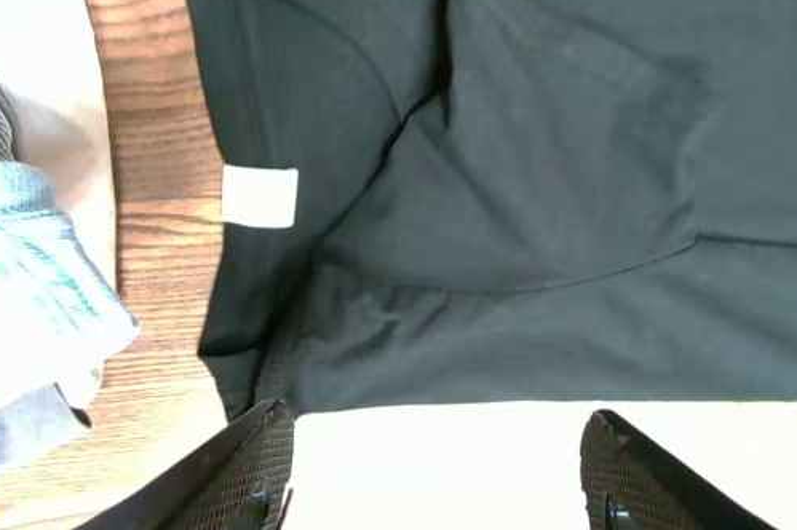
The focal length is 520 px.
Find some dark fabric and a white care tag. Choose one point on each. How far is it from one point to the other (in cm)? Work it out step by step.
Dark fabric: pixel (642, 224), depth ≈ 27.9 cm
White care tag: pixel (259, 189), depth ≈ 24.3 cm
Gap across the image ≈ 19.4 cm
Depth gap = 27.9 − 24.3 = 3.6 cm
Straight-line distance = √(gap across the image² + depth gap²) = √(19.4² + 3.6²) = 19.7 cm
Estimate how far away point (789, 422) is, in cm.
36.6
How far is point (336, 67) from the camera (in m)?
0.23
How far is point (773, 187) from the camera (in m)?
0.29
